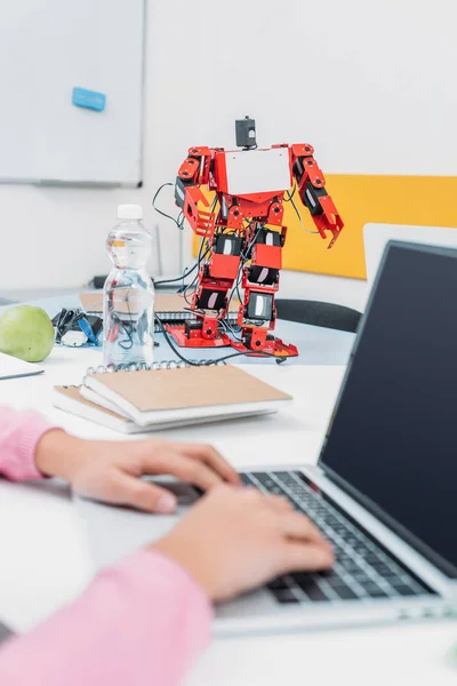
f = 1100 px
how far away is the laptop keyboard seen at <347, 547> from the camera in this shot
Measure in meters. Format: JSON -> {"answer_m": 0.873}
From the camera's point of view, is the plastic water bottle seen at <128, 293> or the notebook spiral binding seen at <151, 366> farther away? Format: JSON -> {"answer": "plastic water bottle"}
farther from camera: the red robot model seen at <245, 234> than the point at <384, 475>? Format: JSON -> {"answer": true}
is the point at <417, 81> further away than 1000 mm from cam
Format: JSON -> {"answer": true}
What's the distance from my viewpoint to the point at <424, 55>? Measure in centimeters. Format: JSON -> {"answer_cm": 222.8}
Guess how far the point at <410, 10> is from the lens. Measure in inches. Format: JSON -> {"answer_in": 88.3}
